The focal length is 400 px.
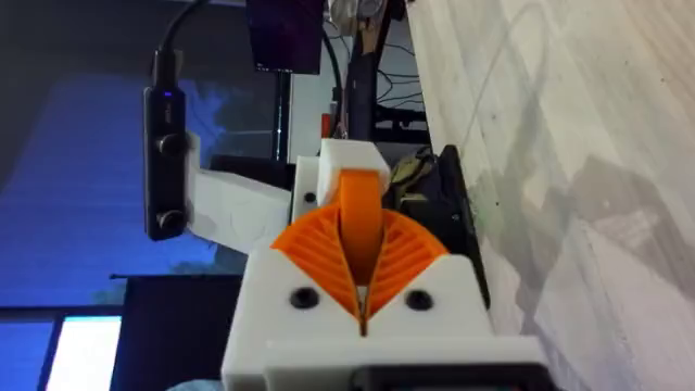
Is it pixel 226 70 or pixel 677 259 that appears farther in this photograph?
pixel 226 70

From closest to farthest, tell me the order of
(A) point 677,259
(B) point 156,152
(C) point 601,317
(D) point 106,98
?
1. (A) point 677,259
2. (C) point 601,317
3. (B) point 156,152
4. (D) point 106,98

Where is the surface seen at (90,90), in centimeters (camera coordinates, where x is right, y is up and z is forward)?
(-158.1, 59.9, 239.4)

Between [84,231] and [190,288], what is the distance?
0.764m

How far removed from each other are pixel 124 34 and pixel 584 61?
9.659 feet

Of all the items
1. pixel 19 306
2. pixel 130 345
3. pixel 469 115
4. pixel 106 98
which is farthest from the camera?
pixel 106 98

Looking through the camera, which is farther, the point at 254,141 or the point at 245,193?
the point at 254,141

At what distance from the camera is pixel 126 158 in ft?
7.592

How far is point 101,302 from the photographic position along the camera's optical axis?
2056 millimetres

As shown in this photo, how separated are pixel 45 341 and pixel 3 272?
1.370 feet

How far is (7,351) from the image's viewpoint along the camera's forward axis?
6.306ft

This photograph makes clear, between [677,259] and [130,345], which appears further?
[130,345]

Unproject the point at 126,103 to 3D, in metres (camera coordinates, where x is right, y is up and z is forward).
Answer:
(-1.375, 0.525, 2.415)

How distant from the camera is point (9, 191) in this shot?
2.133 meters

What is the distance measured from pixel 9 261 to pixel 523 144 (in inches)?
101.50

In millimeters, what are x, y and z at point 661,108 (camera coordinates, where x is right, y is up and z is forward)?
(171, 45, 219)

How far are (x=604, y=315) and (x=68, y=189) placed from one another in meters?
2.607

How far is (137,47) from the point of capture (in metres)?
2.541

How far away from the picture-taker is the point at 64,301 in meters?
2.023

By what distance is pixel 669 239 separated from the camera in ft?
0.692

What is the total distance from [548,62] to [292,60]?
183.5 centimetres

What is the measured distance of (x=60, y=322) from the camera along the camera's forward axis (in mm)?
2010

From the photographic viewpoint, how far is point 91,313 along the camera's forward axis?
6.672ft
